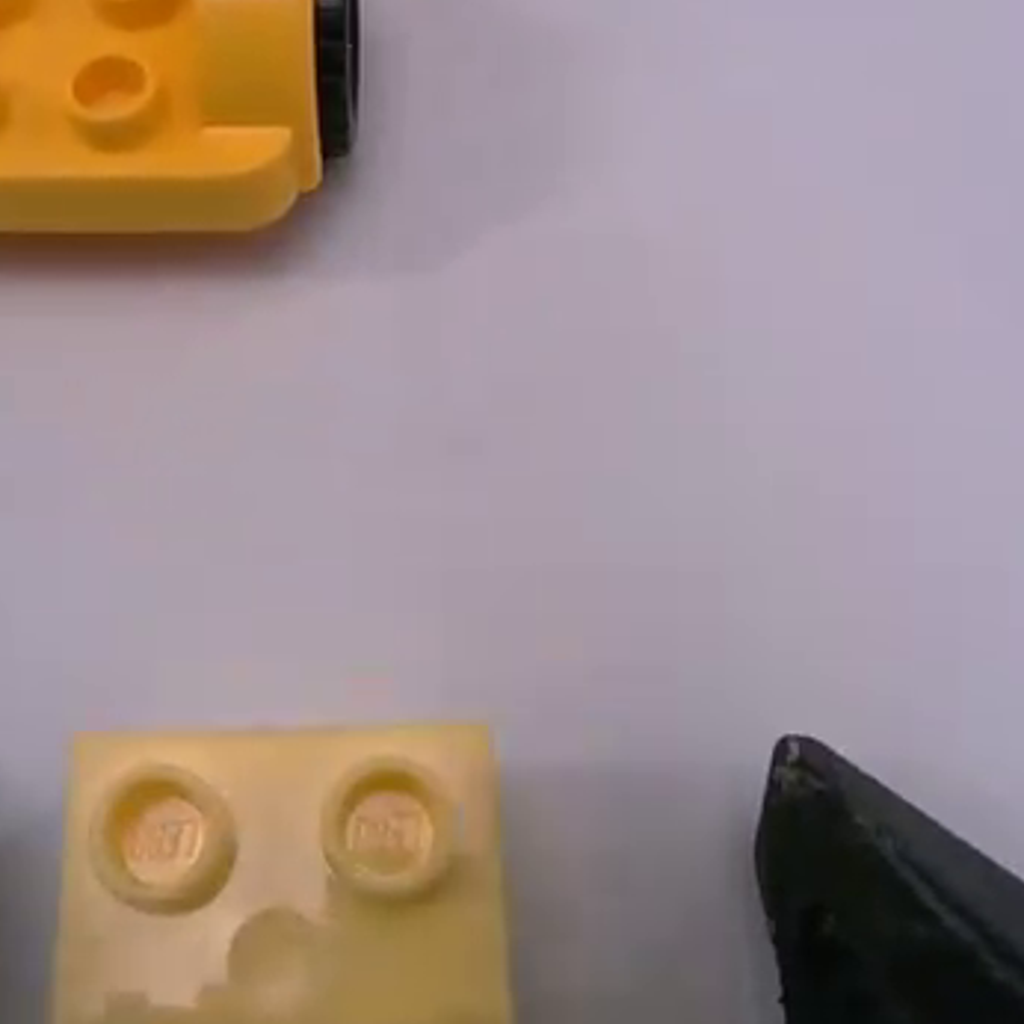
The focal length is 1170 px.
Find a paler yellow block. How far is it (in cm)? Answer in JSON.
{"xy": [282, 895], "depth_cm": 7.9}
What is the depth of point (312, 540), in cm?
11.3
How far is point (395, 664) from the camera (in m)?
0.11
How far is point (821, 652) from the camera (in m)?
0.11
